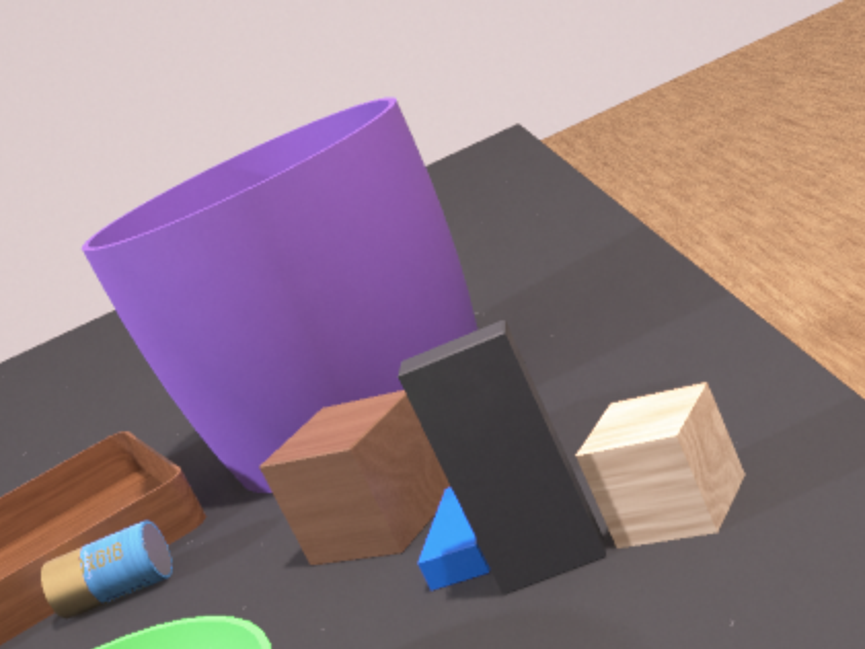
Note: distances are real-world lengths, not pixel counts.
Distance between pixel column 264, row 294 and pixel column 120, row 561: 16 cm
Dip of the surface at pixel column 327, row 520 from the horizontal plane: 90°
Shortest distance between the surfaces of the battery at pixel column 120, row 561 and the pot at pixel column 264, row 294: 6 cm
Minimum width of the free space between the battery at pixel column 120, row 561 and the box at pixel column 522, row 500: 24 cm
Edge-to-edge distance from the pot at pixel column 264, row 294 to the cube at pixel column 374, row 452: 5 cm
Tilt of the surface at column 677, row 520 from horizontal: 90°
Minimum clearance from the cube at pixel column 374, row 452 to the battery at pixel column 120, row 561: 10 cm
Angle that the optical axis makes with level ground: 15°
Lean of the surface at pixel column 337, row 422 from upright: 90°
